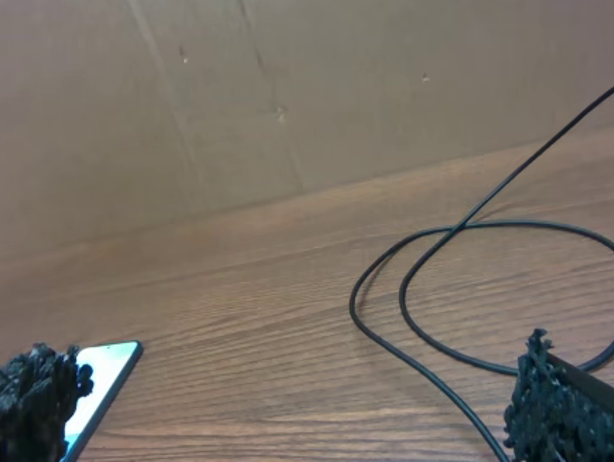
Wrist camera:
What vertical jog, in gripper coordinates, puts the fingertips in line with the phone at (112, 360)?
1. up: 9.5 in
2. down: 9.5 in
2

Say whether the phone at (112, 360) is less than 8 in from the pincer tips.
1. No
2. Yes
1

